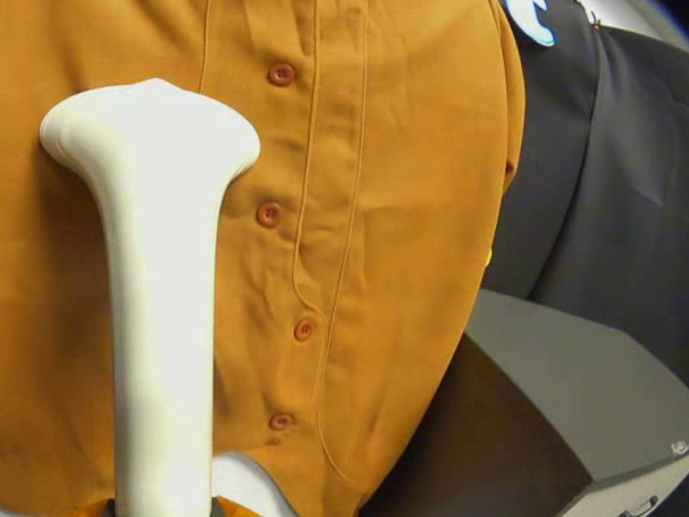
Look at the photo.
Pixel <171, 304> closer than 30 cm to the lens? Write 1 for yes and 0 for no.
1
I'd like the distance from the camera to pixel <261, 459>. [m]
0.282 m
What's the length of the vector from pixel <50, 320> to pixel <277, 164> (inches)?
6.6 in
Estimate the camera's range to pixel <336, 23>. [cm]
23.7 cm
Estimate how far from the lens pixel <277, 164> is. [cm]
24.3 cm
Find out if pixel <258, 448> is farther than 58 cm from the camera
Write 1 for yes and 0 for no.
0
